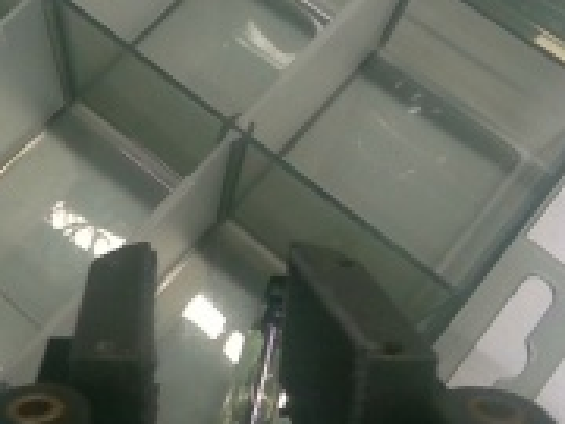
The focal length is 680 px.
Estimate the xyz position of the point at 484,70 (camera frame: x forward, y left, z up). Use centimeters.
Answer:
(19.2, -5.1, 3.6)

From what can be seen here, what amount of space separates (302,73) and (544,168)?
75mm

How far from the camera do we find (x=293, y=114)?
15.7cm

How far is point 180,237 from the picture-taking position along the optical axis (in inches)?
5.56

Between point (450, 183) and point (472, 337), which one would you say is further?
point (450, 183)

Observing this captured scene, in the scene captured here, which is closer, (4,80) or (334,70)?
(4,80)

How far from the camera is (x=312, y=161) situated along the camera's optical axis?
17.3 centimetres

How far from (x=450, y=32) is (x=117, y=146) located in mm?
93

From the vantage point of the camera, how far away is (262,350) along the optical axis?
14.8cm

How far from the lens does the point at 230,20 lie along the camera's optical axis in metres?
0.185

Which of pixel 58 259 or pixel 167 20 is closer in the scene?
pixel 58 259

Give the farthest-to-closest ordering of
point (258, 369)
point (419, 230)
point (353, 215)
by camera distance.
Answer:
point (419, 230)
point (258, 369)
point (353, 215)

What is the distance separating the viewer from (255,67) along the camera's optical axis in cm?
18.1

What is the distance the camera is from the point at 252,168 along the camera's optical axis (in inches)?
5.22

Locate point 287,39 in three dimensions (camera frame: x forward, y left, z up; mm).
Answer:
(186, 0, 45)

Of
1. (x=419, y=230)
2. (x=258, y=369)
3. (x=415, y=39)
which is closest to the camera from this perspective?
(x=258, y=369)

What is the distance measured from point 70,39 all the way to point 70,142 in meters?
0.030

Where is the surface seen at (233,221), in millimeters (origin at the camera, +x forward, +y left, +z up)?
(160, 12, -2)

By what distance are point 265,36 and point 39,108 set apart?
63 mm

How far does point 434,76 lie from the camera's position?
0.189 m

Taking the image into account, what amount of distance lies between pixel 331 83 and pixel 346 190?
0.084ft

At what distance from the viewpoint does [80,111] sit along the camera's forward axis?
0.166 metres
